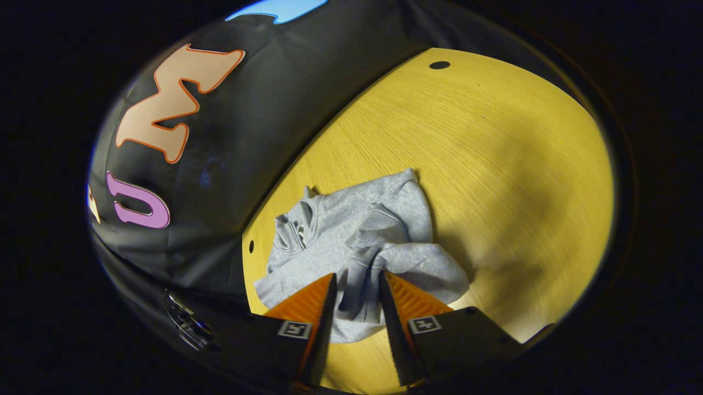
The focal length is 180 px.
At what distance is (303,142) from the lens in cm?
46.5

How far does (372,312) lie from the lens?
11.2cm

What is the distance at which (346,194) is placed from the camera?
0.28 m

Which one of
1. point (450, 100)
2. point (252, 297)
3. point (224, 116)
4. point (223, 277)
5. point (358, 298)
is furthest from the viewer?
point (223, 277)

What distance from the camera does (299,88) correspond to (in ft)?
0.98

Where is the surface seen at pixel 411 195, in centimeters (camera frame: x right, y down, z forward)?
(7.1, -0.9, 20.6)

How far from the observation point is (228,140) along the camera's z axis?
321 millimetres

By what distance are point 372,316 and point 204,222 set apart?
623 mm

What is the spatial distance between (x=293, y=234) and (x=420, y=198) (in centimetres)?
27.9

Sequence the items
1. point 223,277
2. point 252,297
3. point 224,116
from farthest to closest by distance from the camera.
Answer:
point 223,277, point 252,297, point 224,116

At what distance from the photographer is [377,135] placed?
1.051ft

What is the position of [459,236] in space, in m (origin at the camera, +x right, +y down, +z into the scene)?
(0.121, 0.045, 0.171)

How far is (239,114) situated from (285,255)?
1.228 ft

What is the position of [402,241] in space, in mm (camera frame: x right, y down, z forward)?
(52, 47, 175)

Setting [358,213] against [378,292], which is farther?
[358,213]

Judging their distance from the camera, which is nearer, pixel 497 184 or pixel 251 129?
pixel 497 184

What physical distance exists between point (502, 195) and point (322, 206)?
0.28m

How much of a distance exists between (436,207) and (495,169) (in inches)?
3.80

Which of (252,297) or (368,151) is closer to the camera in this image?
(368,151)

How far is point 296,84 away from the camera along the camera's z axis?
0.945ft

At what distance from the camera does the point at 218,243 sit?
560 mm

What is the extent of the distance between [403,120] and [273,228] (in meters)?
0.46

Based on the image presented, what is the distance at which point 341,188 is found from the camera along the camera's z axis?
0.31 metres
